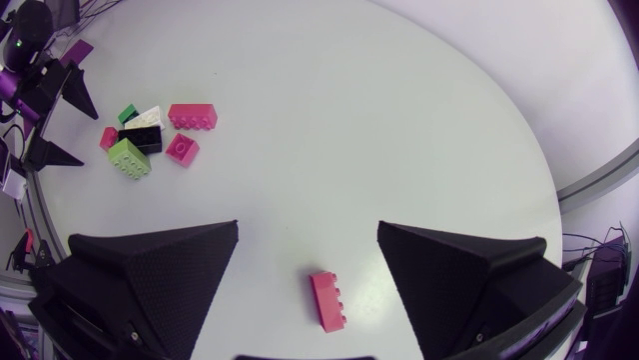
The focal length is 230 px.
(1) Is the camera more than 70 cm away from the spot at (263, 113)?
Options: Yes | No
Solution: No
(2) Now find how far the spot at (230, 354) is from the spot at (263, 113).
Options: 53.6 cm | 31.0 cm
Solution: 31.0 cm
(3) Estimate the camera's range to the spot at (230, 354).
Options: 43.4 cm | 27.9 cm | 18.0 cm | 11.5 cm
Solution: 18.0 cm
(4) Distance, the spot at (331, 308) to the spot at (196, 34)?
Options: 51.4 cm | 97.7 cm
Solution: 51.4 cm
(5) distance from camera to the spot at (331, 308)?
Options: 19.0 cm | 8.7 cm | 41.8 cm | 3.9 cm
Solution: 19.0 cm
